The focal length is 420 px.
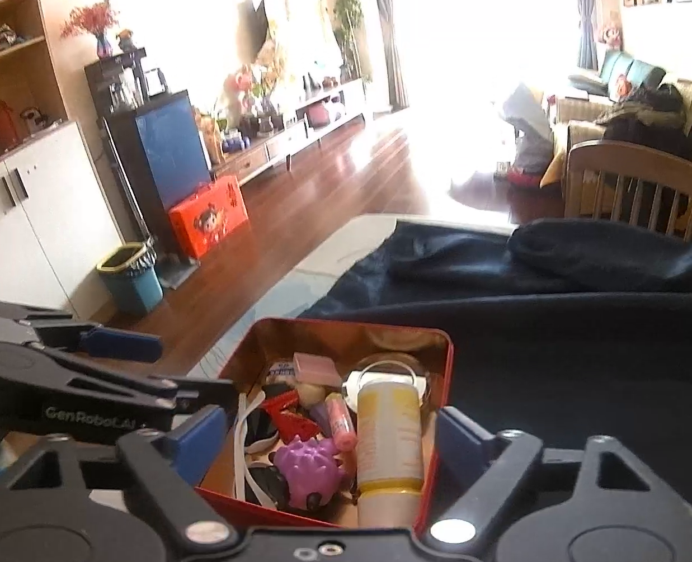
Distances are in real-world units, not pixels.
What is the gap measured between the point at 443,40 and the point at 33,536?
4.738 meters

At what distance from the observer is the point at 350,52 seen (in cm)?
380.2

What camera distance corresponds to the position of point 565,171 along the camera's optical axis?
1.718 meters

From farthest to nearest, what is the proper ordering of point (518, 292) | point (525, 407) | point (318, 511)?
point (518, 292) → point (525, 407) → point (318, 511)

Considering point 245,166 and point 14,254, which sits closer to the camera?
point 14,254

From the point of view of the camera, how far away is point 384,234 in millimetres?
584

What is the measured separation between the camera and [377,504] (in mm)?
216

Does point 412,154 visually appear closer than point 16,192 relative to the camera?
No

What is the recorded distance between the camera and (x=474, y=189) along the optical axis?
247.6 centimetres

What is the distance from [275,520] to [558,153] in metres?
2.032

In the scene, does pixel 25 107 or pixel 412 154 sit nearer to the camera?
pixel 25 107

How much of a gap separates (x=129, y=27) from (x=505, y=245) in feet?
7.881

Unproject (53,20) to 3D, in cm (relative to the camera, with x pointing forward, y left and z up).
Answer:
(136.1, 139.8, 132.5)

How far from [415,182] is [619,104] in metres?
1.419

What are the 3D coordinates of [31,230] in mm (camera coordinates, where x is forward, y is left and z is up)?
(1331, 1267, 238)

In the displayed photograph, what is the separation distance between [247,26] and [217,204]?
165.5 centimetres

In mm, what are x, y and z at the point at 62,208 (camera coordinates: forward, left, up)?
(1474, 1207, 340)

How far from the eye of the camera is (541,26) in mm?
3387

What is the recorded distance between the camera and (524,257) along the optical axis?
462 millimetres

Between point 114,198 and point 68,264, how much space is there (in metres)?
0.478

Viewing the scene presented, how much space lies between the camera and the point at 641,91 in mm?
1424

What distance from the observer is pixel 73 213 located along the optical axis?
1532 mm

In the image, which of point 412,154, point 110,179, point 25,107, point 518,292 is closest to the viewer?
point 518,292
